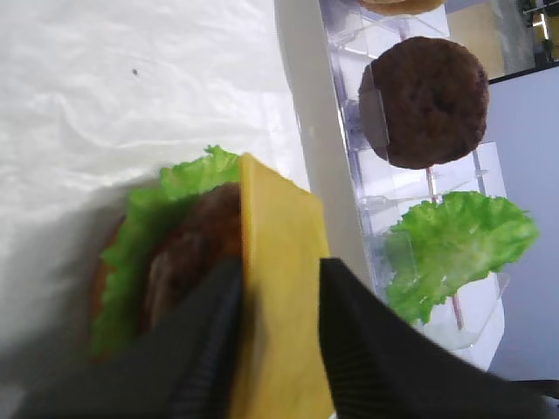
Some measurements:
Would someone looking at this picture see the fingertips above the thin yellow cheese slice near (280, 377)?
yes
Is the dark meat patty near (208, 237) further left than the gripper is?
yes
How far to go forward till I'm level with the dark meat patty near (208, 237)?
17 millimeters
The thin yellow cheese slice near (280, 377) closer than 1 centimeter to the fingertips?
no
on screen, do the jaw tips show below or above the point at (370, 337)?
above
